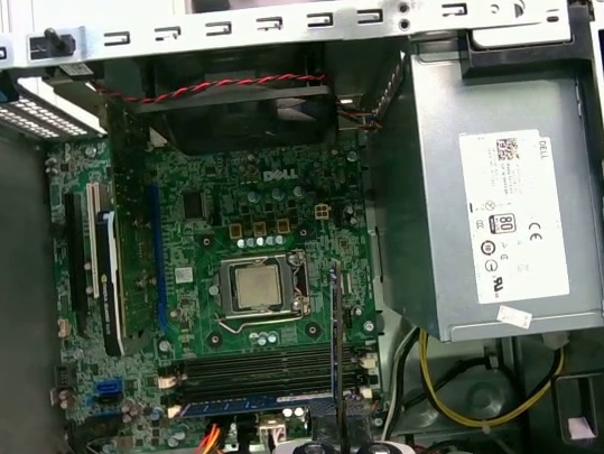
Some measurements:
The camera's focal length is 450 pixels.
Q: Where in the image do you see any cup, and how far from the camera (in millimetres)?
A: Not visible
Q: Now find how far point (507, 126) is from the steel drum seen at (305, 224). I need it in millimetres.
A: No steel drum in this image
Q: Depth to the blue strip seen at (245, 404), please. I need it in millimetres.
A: 315 millimetres
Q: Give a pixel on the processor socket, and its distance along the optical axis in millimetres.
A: (257, 288), 336 millimetres
